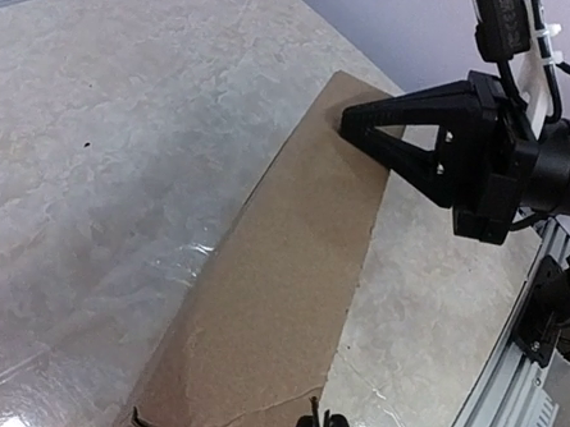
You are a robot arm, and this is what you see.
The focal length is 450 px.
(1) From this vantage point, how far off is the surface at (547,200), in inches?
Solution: 8.8
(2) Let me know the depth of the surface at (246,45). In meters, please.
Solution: 0.600
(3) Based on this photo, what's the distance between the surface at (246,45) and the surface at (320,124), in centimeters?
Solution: 39.0
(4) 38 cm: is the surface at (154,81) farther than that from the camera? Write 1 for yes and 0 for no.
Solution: 1
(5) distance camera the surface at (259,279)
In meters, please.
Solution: 0.184
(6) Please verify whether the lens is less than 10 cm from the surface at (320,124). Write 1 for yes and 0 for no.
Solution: 0
